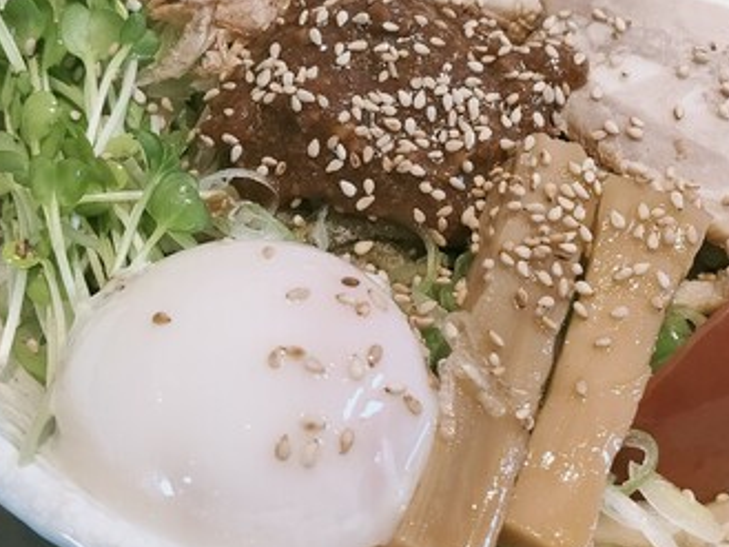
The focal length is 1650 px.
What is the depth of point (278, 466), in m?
0.228
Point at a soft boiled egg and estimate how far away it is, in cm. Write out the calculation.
Location: (249, 406)
Endpoints: (67, 357), (426, 450)
Span in pixels = √((426 - 67)² + (450 - 357)²) = 371 px
Real span ≈ 5.2 cm
Depth = focal length · real span / span in pixels = 1650 · 5.2 / 371 = 23.1 cm
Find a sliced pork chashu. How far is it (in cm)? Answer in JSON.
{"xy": [725, 87], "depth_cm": 28.5}
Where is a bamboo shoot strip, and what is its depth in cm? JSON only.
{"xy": [497, 366], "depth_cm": 24.8}
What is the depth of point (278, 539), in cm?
22.7
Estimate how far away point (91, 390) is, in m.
0.234
